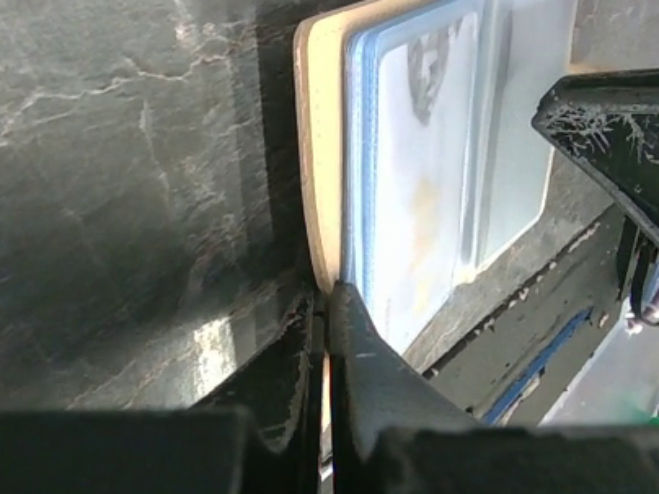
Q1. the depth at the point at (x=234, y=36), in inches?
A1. That's 4.7in.

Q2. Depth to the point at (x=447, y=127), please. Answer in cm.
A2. Roughly 17.1cm.

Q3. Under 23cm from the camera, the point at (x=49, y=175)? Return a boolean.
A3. true

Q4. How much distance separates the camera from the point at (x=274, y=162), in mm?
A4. I'd say 139mm.

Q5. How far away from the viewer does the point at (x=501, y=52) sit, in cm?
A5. About 18.7cm from the camera.

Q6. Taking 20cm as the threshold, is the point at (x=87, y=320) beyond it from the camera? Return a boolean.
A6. false

